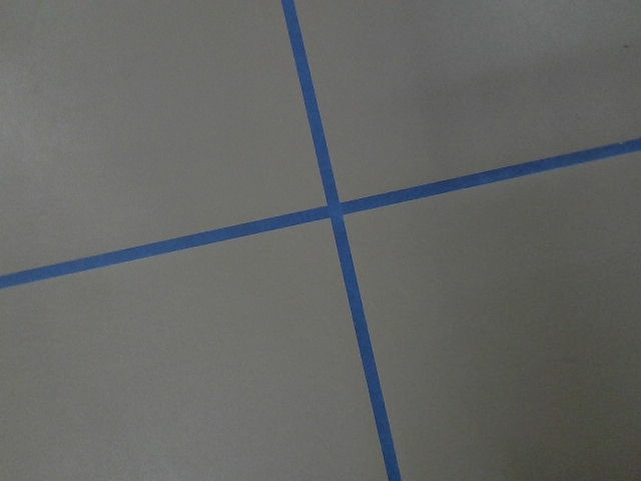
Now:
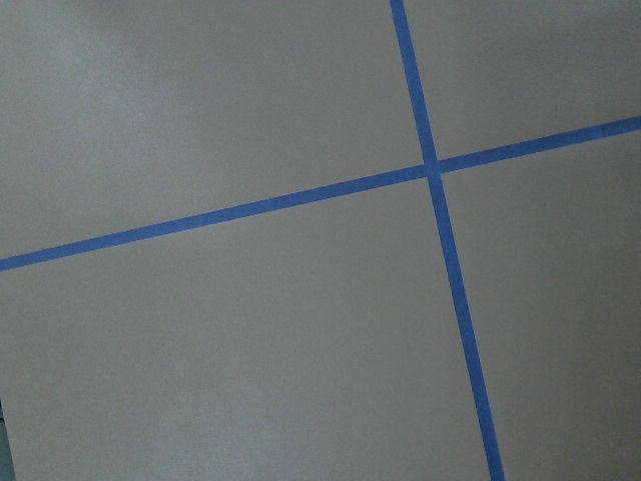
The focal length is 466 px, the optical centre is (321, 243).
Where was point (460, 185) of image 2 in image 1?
[361, 225]
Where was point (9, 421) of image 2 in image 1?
out of view
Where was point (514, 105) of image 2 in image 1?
[408, 151]
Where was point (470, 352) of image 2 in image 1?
[372, 385]
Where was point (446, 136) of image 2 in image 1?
[346, 179]
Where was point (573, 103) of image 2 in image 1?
[460, 151]
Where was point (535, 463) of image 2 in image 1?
out of view
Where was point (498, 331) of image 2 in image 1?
[398, 364]
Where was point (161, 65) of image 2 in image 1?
[60, 101]
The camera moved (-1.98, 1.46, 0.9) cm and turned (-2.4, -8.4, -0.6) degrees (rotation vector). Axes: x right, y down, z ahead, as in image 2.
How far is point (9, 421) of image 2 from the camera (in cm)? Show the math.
In image 1: out of view, so can't triangulate
Estimated depth: about 40.1 cm
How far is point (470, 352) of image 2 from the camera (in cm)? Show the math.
In image 1: (372, 385)
Lens distortion: small
With the camera's turn undone = (372, 385) rotated by (2.4, 8.4, 0.6) degrees = (440, 368)
Parallax in x = 440 - 470 = -30 px
Pixels from centre = 440 - 321 = 119 px
Depth = (focal length * move right - pixels from centre * move ahead) / parallax = (466 * (-1.98) - 119 * 0.9) / (-30) = (-922.68 - 107.1) / (-30) = -1029.78 / (-30) = 34.3 cm
